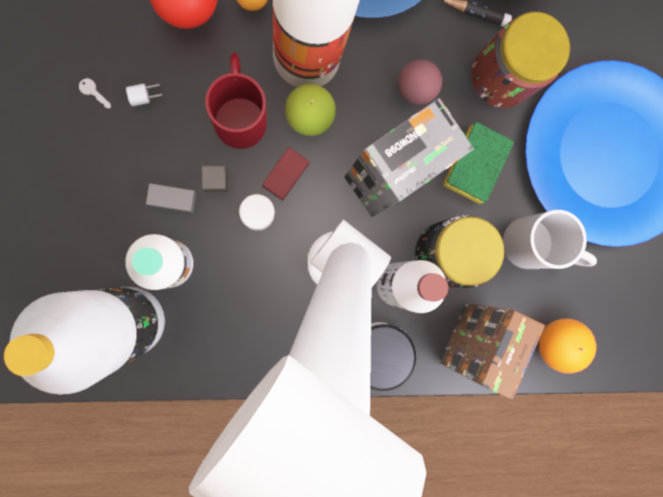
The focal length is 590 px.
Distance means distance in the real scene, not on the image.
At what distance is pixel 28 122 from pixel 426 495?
4.486 ft

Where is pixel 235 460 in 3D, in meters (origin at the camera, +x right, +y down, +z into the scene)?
(-0.031, 0.069, 0.191)

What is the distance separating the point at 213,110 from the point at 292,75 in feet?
0.353

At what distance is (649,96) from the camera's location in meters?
0.819

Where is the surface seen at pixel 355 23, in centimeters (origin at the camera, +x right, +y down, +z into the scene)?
(3.2, -30.0, 79.4)

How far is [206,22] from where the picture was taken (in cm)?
77.5

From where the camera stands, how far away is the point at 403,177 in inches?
24.08

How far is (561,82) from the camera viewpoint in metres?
0.803

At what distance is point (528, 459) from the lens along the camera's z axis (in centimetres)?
164.9

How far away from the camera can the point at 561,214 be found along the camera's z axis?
28.67 inches

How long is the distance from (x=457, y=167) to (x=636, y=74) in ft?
0.964

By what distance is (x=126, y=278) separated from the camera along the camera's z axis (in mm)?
751

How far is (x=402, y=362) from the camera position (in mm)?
745

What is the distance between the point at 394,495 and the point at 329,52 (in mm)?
557

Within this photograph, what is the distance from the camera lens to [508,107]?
2.631ft

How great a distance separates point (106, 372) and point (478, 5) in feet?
2.128

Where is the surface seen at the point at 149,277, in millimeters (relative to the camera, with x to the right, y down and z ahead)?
(-199, 32, 649)
